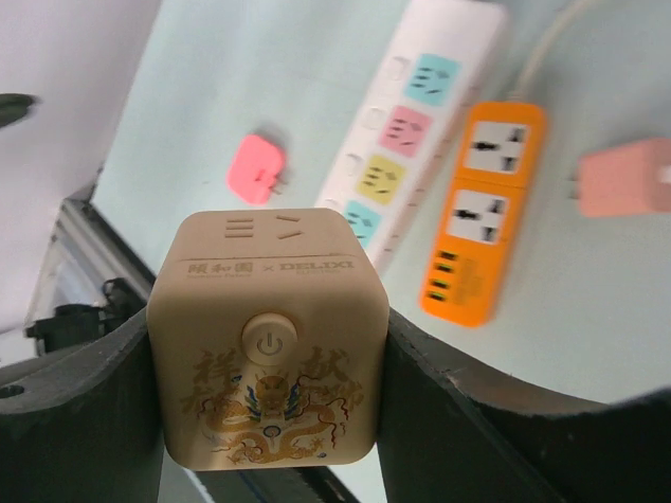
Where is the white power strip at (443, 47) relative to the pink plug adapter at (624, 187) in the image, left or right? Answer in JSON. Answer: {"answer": "left"}
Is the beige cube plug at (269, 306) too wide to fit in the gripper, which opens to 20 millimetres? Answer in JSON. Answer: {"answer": true}
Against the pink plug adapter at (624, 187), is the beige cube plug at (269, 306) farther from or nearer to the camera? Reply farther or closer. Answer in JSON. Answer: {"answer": "closer"}
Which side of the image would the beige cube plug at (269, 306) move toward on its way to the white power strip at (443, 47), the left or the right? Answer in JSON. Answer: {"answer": "right"}
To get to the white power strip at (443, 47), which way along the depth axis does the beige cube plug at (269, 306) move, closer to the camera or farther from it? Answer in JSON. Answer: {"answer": "farther"}
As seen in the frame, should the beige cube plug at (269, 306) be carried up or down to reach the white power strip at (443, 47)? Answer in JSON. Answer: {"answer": "up"}
